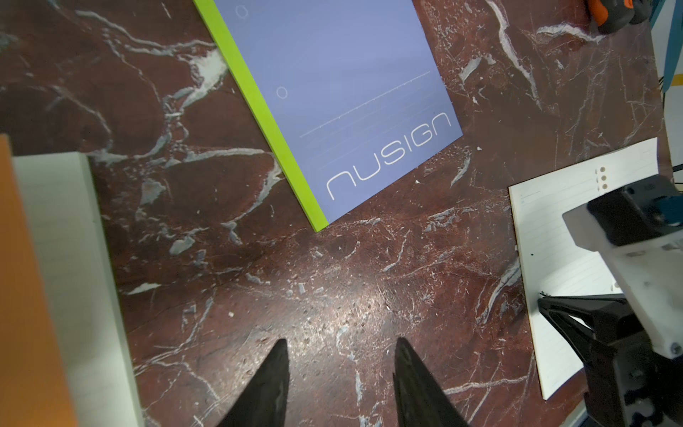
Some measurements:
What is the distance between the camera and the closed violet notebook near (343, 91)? It's about 169 mm away.
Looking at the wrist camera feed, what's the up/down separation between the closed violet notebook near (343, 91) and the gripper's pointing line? It's 83 mm up.
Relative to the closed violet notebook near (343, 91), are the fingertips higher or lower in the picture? The fingertips are lower in the picture.
